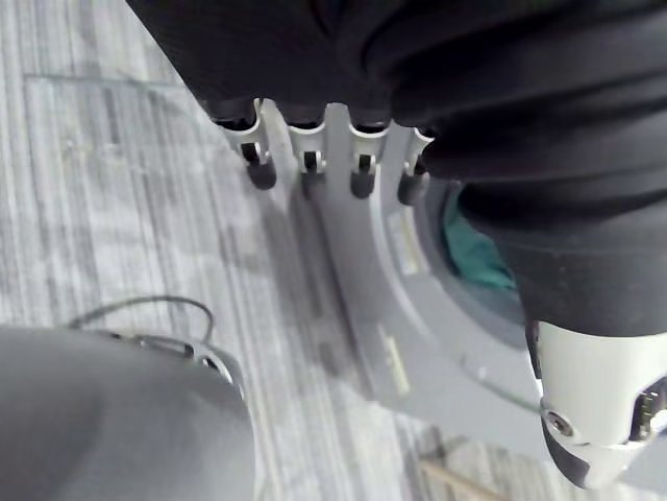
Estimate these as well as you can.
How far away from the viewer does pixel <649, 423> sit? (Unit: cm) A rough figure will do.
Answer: roughly 9 centimetres
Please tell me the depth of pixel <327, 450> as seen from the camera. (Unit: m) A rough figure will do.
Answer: roughly 0.59 metres
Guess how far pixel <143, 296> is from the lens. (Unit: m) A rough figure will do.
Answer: roughly 0.51 metres
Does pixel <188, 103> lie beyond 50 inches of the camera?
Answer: no
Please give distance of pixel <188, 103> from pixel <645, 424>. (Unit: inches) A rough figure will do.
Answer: roughly 29 inches
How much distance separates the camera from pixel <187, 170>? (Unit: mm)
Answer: roughly 582 millimetres
